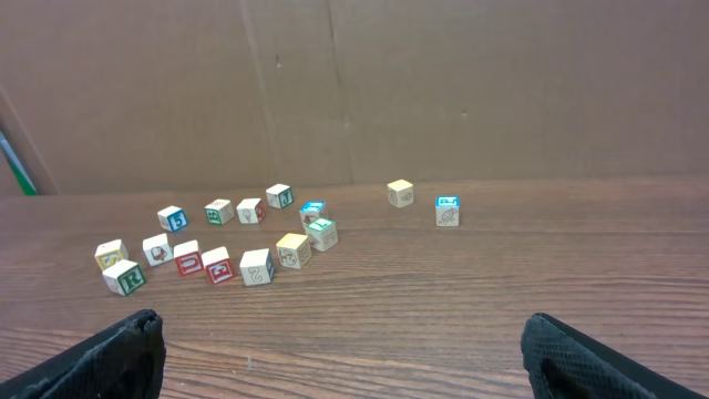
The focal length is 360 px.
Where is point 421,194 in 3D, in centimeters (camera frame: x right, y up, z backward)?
(11.3, 0.6, -58.1)

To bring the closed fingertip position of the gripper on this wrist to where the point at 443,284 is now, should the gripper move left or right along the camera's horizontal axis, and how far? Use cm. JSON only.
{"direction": "right", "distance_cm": 9.8}

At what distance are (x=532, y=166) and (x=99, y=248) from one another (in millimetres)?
659

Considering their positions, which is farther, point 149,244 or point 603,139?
point 603,139

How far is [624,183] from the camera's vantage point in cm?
52.8

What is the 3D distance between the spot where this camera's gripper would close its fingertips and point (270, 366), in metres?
0.257

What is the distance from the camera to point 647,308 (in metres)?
0.317

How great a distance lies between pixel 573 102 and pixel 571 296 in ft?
1.058

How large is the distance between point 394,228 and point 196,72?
0.453m

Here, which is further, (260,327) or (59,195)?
(59,195)

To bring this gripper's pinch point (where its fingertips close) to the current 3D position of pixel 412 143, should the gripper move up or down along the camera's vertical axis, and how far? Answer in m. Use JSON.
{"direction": "up", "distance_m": 0.126}

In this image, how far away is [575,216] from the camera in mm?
465

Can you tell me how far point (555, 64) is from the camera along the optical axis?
1.674ft

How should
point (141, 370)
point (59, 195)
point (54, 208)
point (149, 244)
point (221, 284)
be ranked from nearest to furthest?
point (141, 370)
point (221, 284)
point (149, 244)
point (54, 208)
point (59, 195)

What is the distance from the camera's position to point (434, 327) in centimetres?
33.0

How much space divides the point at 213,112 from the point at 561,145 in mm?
600

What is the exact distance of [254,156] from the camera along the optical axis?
690 millimetres

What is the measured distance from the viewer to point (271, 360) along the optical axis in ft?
1.049

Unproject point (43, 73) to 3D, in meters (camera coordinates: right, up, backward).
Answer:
(-0.638, 0.258, -0.738)

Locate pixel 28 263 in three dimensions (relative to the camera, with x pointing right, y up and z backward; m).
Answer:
(-0.496, -0.100, -0.546)

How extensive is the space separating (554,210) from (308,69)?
0.427 metres

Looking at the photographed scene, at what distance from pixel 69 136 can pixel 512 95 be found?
916 mm

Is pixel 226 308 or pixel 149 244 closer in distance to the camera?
pixel 226 308

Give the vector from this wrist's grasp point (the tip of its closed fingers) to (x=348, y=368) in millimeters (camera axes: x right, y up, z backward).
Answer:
(-2, -109, -207)

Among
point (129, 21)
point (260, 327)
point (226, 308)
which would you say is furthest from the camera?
point (129, 21)

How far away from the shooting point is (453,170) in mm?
610

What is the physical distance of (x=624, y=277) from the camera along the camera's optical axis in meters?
0.354
